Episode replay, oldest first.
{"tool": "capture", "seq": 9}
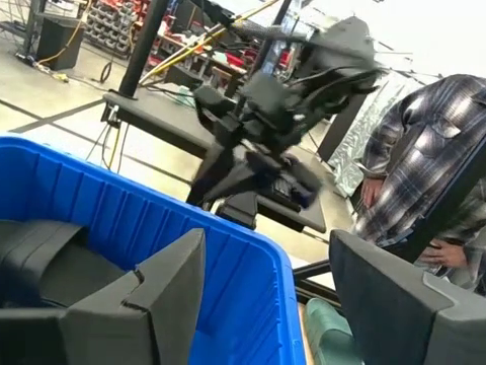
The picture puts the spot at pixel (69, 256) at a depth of 0.43 m.
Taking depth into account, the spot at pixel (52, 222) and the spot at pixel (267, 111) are 0.34 m apart.
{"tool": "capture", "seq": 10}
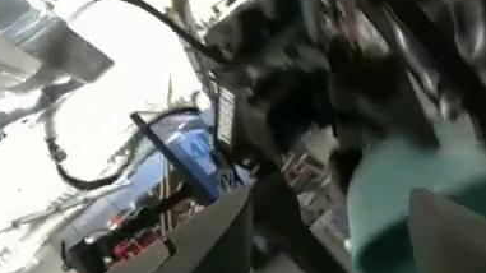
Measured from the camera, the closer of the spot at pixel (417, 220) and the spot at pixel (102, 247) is the spot at pixel (417, 220).
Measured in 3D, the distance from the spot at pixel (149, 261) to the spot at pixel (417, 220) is 0.06 m.
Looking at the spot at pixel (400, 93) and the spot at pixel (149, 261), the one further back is the spot at pixel (400, 93).
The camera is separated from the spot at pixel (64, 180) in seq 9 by 0.46 m.
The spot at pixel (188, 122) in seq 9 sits 1.07 m from the camera.
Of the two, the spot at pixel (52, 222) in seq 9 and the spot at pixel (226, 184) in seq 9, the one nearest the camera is the spot at pixel (226, 184) in seq 9.
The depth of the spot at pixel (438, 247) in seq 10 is 0.08 m.
